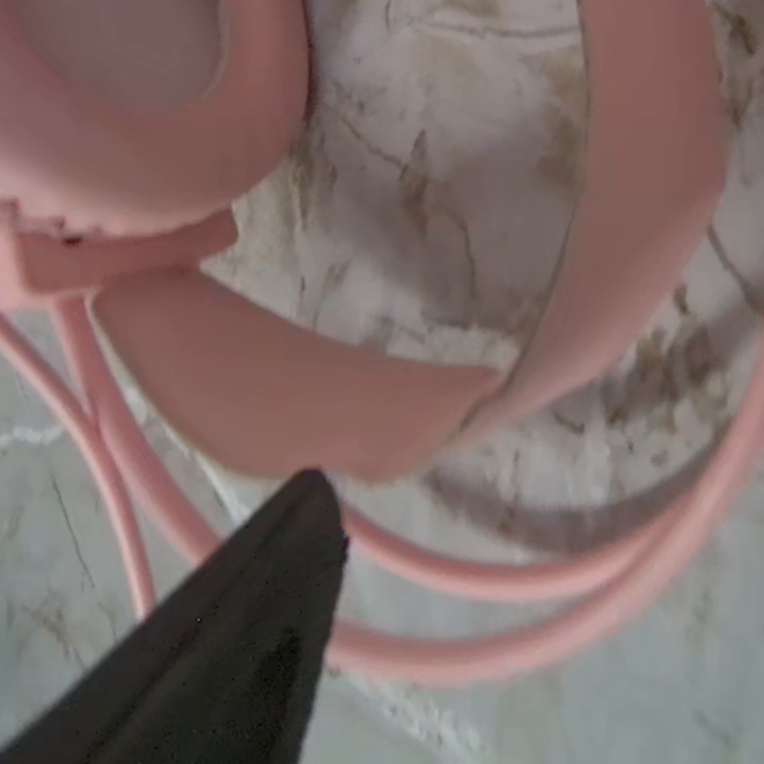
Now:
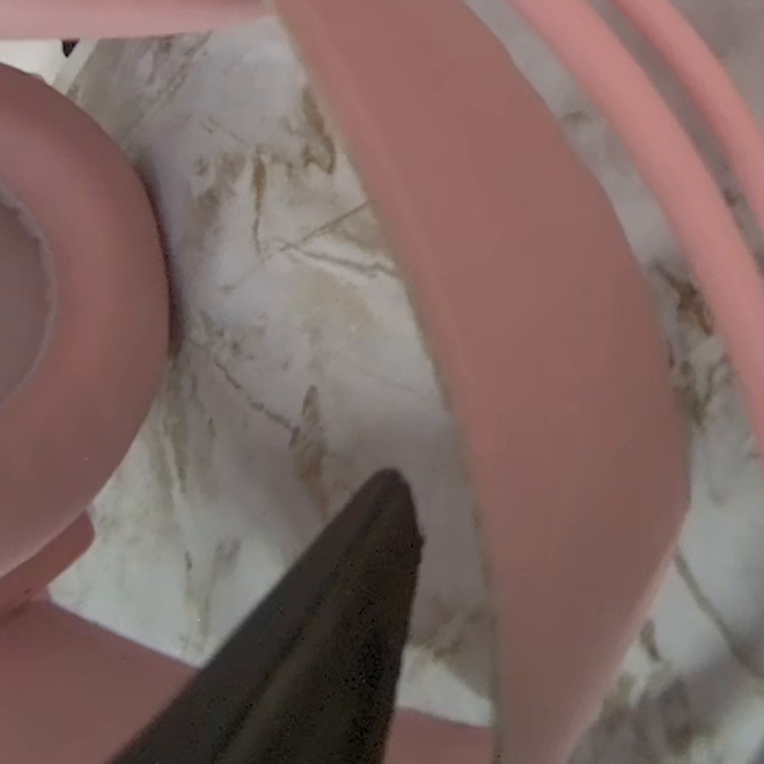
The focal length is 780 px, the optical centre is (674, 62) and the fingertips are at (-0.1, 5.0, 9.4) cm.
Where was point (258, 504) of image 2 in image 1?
[367, 230]
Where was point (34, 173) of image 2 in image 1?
out of view
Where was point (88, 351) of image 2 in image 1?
[255, 75]
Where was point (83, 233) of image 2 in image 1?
out of view
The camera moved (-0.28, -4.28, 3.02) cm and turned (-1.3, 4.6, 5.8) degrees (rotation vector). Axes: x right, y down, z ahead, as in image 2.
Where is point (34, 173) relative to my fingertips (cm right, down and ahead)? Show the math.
Match in image 1: out of view, so can't triangulate
Estimated depth ≈ 16.1 cm
Right of the camera ≈ -13.2 cm
Down from the camera ≈ 2.1 cm
Offset = (right, down, depth) − fingertips = (-13.2, 2.1, 16.1) − (-0.1, 5.0, 9.4) = (-13.1, -2.9, 6.7) cm
Between the fingers? no
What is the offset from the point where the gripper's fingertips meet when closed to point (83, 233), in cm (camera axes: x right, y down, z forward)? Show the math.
Match in image 1: out of view, so can't triangulate
Estimated depth ≈ 16.4 cm
Right of the camera ≈ -12.4 cm
Down from the camera ≈ 3.4 cm
Offset = (right, down, depth) − fingertips = (-12.4, 3.4, 16.4) − (-0.1, 5.0, 9.4) = (-12.3, -1.6, 7.0) cm
Between the fingers? no
